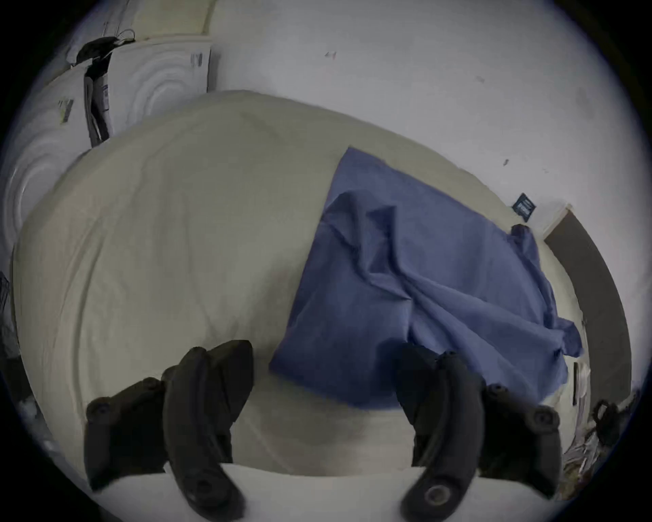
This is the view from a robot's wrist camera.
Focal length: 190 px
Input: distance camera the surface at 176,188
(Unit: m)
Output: 0.162 m.
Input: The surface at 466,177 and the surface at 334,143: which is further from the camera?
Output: The surface at 466,177.
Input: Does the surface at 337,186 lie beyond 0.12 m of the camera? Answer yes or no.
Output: Yes.
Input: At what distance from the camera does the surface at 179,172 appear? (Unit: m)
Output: 0.178 m.
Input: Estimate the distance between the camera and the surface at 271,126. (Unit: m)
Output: 0.330 m.
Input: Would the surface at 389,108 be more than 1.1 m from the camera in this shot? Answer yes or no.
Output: No.
